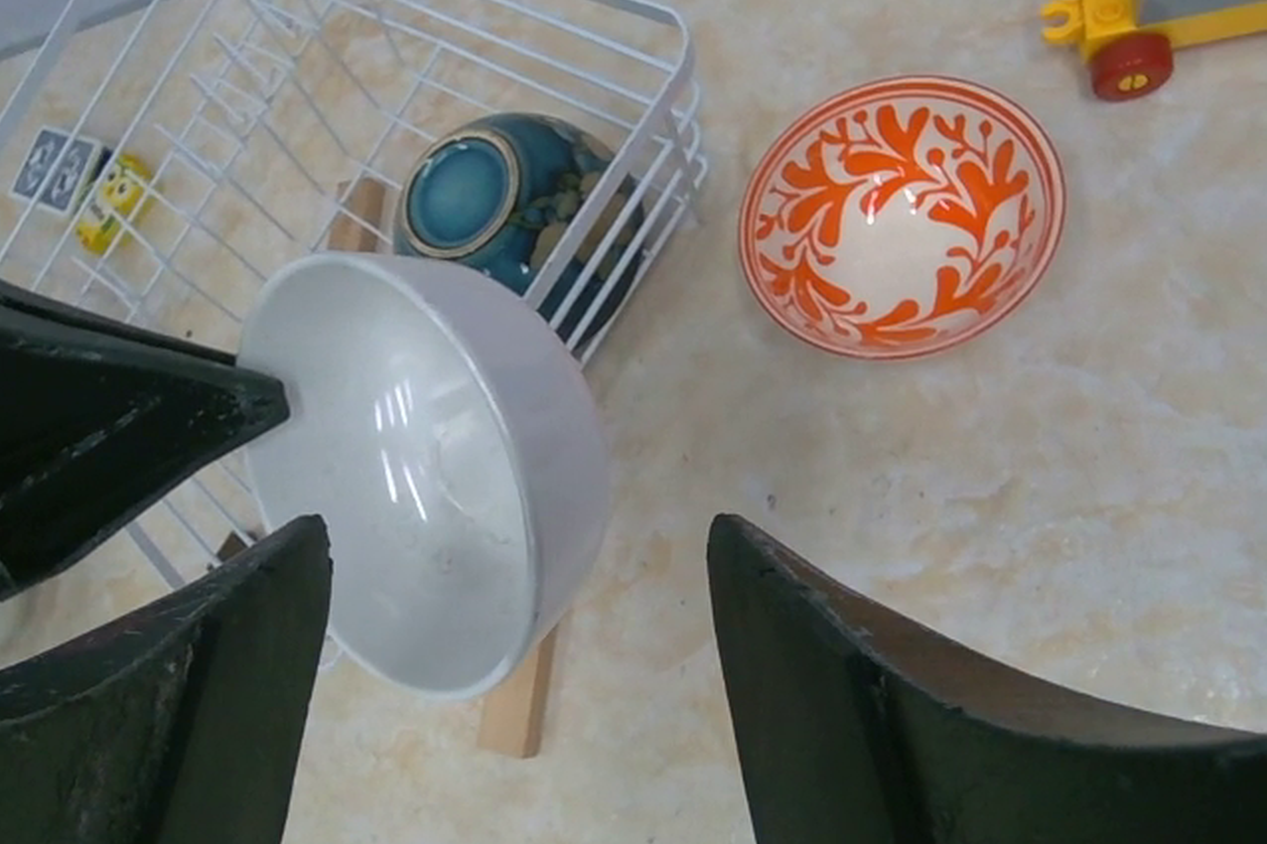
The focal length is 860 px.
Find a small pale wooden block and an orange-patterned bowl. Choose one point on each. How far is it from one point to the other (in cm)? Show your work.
Small pale wooden block: pixel (513, 707), depth ≈ 38.9 cm
Orange-patterned bowl: pixel (906, 197), depth ≈ 36.3 cm
Difference across the image ≈ 28.1 cm
Depth difference = 38.9 - 36.3 = 2.6 cm
Total distance = √(difference across the image² + depth difference²) = √(28.1² + 2.6²) = 28.2 cm
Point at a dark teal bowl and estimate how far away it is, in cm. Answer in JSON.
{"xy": [501, 181], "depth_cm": 36.4}
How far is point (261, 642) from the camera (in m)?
0.109
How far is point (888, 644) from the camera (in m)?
0.088
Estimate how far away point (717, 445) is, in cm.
39.1
